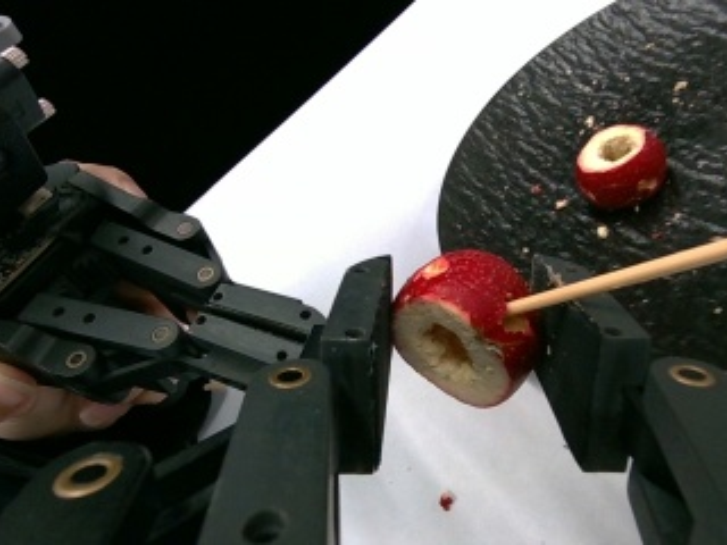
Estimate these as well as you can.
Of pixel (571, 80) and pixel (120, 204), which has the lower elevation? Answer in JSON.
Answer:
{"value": "pixel (571, 80)"}
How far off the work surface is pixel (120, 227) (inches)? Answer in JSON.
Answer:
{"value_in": 4.4}
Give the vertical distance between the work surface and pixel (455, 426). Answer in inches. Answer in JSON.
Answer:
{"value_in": 0.0}
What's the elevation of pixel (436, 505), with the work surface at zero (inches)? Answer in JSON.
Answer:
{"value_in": 0.0}
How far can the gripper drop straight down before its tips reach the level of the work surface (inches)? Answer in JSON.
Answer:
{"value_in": 2.7}
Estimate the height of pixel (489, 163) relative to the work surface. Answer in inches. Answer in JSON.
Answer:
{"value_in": 0.8}
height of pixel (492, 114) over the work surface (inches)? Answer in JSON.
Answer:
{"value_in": 0.9}
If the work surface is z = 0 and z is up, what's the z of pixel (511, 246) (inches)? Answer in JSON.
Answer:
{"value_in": 0.6}
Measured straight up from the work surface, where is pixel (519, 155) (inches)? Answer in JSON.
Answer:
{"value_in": 0.6}
